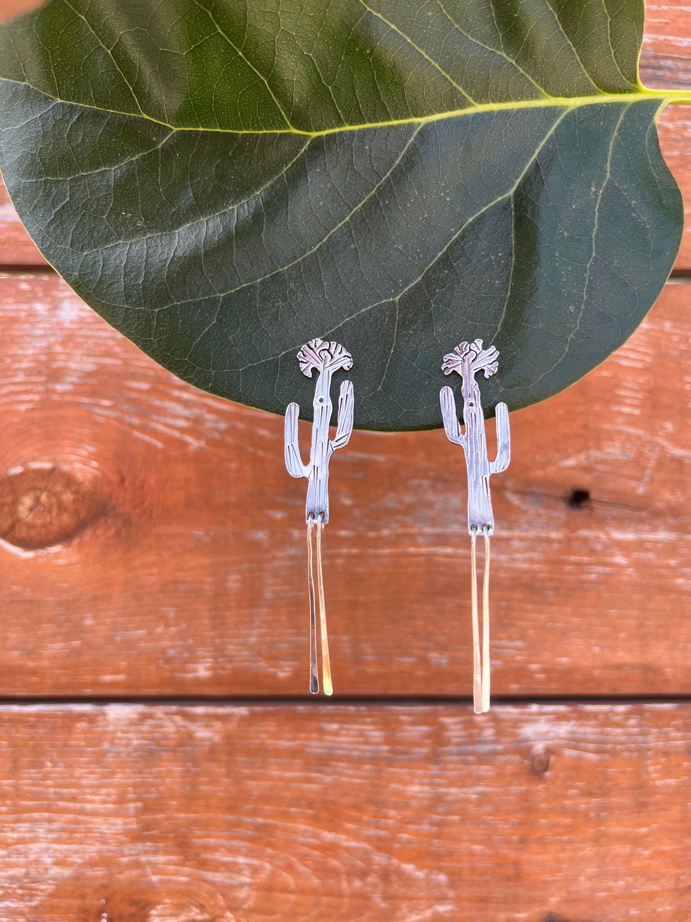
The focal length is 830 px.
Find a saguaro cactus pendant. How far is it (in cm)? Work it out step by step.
Position in the image: (476, 480)
Edges: (476, 339), (484, 710)
Size in pixels = sqrt((484 - 476)**2 + (710 - 339)**2) = 371 px
Real size ~ 7.5 cm
Depth = focal length * real size / size in pixels = 830 * 7.5 / 371 = 16.8 cm
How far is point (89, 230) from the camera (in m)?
0.168
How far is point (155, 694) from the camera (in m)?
0.227
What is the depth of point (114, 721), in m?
0.227
